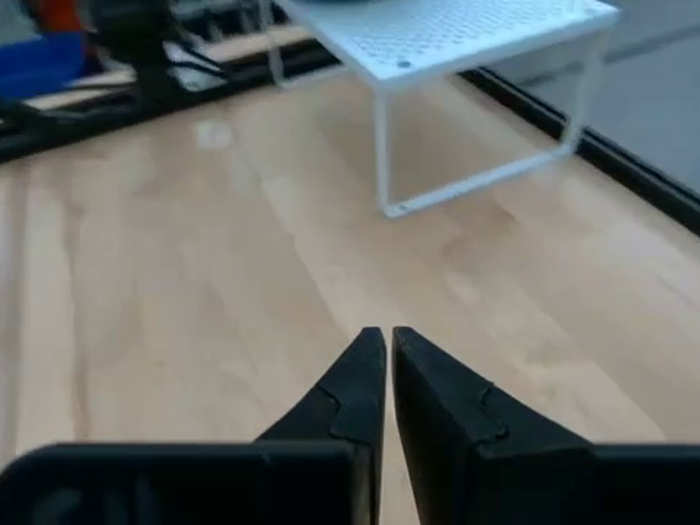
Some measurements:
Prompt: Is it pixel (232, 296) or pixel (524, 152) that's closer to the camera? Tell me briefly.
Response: pixel (232, 296)

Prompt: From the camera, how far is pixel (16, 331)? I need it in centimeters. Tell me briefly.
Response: That's 37.8 cm.

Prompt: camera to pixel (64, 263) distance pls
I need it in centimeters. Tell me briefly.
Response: Roughly 43.1 cm.

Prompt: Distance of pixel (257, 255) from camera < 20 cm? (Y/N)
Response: N

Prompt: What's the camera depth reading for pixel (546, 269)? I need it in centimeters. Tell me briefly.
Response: The depth is 38.1 cm.

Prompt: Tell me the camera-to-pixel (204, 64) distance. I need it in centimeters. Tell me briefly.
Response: 62.1 cm or so.

